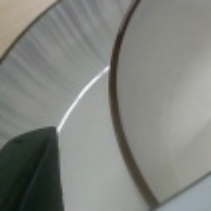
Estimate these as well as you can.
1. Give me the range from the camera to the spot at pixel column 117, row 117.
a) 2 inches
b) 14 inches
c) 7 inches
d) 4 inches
d
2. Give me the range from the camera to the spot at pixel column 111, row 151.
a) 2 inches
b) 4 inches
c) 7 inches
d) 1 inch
c
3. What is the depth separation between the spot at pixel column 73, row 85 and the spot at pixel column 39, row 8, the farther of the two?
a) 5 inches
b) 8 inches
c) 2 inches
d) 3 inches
d
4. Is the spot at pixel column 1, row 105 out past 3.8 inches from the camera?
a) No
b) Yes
b
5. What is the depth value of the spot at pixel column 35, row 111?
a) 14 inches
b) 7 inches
b
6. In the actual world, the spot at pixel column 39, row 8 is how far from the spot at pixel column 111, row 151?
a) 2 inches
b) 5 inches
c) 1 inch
b
